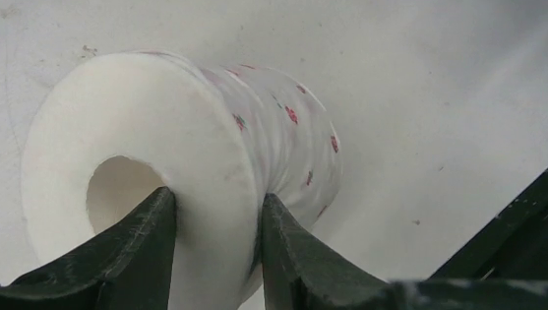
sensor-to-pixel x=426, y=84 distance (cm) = 39
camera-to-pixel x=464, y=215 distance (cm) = 37
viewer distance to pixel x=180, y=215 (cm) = 14
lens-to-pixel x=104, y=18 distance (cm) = 40
